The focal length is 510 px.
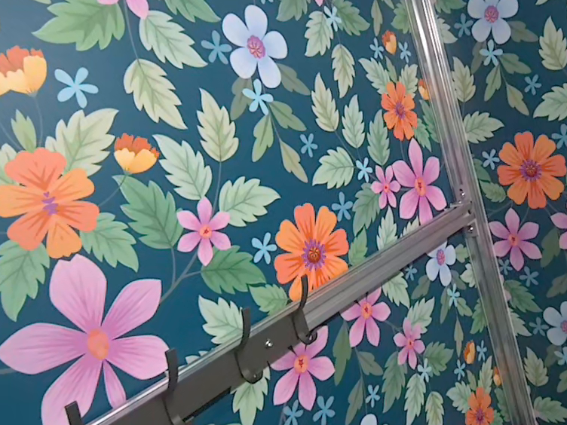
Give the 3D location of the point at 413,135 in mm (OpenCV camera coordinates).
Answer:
(209, -116, 787)

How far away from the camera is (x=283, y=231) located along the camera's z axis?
0.61 meters

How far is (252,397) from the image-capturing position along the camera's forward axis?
0.58m

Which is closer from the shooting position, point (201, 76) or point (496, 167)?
point (201, 76)

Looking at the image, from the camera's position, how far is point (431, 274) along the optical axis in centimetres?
78.2

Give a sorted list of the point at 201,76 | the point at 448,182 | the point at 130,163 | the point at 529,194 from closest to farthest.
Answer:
1. the point at 130,163
2. the point at 201,76
3. the point at 529,194
4. the point at 448,182

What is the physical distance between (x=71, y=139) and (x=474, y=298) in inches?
25.75

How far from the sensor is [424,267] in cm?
77.4

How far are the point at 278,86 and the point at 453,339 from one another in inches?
18.75

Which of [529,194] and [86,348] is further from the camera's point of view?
[529,194]

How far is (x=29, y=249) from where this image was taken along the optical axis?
0.47 meters

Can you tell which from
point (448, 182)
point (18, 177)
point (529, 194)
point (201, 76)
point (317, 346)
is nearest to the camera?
point (18, 177)

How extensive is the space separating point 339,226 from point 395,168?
0.474ft

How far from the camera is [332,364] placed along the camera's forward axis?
2.129ft

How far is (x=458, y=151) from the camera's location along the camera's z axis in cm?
82.6

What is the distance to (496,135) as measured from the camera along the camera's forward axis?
0.78 meters

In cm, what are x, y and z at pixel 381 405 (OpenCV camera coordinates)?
(13.6, 25.0, 68.8)

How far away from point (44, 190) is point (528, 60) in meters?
0.64

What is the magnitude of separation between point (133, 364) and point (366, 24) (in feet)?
1.70

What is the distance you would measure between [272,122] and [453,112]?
14.32 inches

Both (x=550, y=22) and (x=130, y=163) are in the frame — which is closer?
(x=130, y=163)

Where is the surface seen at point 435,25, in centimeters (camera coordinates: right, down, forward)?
(25.2, -29.2, 80.6)

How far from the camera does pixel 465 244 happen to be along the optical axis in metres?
0.85
